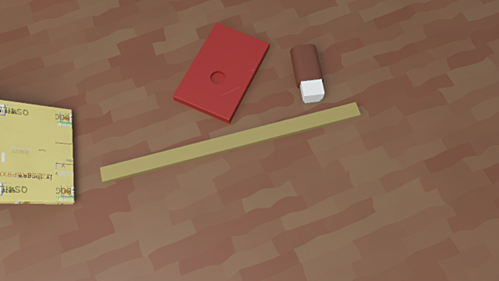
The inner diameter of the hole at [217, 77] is 0.5 in.
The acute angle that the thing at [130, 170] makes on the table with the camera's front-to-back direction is 74 degrees.
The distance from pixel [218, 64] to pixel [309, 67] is 3.1 in.
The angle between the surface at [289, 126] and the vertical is 90 degrees.
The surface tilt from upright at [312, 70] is 88 degrees.
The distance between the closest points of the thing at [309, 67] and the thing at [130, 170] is 0.4 in.
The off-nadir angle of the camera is 22 degrees.
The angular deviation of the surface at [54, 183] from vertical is 53 degrees.
